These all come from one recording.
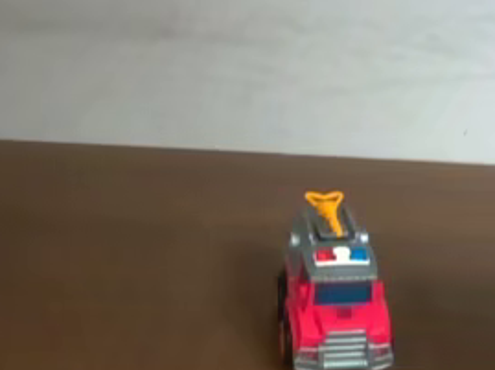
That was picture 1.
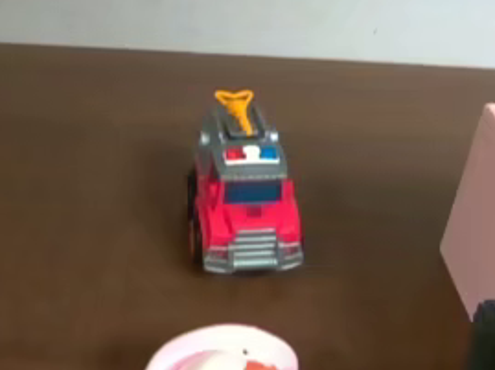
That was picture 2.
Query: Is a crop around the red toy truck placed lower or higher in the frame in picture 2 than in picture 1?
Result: higher
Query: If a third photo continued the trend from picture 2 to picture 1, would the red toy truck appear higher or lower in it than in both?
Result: lower
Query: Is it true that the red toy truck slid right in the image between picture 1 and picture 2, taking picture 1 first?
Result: no
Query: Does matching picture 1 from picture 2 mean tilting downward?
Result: no
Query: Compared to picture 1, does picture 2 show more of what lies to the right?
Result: yes
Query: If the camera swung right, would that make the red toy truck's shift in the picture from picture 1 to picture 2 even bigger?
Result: yes
